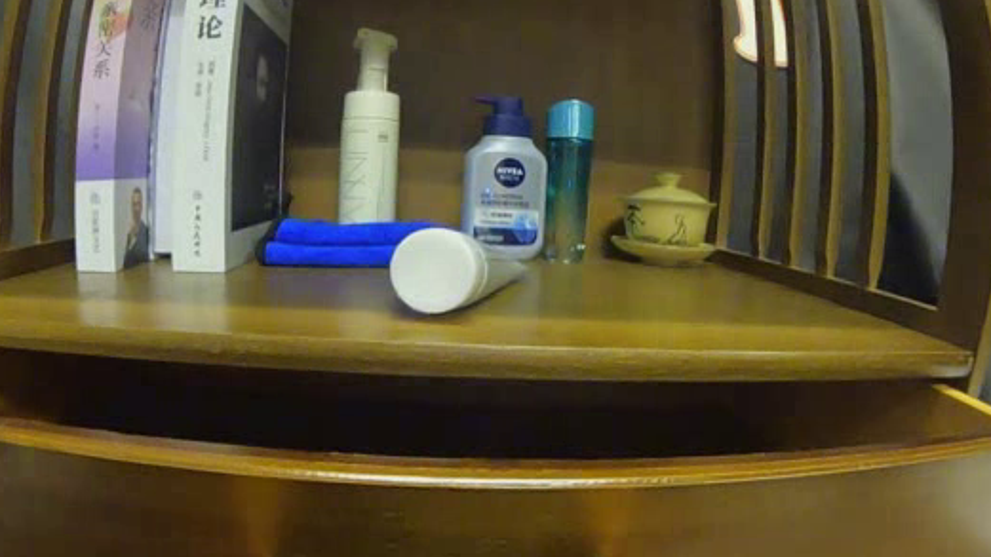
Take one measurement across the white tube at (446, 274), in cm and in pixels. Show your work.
Real span ≈ 4.3 cm
Endpoints: (394, 251), (488, 294)
Span in pixels = √((488 - 394)² + (294 - 251)²) = 103 px
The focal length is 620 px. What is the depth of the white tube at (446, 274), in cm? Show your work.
Depth = focal length · real span / span in pixels = 620 · 4.3 / 103 = 25.9 cm
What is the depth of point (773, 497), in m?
0.14
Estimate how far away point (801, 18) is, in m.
0.35
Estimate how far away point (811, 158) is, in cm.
38.5
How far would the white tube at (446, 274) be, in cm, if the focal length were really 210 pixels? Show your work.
Depth = focal length · real span / span in pixels = 210 · 4.3 / 103 = 8.8 cm
